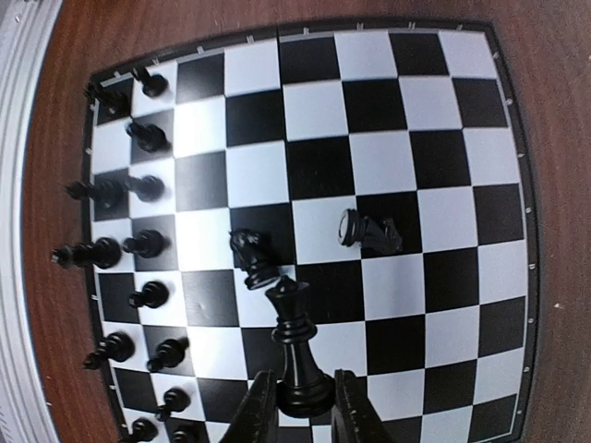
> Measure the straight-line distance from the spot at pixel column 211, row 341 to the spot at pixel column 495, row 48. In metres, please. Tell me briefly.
Looks like 0.242 m.
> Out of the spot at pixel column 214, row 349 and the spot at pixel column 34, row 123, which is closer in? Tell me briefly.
The nearer one is the spot at pixel column 214, row 349.
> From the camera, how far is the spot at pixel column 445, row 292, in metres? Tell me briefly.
About 0.146 m.
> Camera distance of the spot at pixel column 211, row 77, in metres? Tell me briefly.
Roughly 0.164 m from the viewpoint.
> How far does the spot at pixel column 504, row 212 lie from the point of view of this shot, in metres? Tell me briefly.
It's about 0.144 m away.
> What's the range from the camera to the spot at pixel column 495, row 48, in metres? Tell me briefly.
0.148 m, roughly.
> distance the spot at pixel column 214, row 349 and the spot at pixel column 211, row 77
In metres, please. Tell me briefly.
Close to 0.153 m.
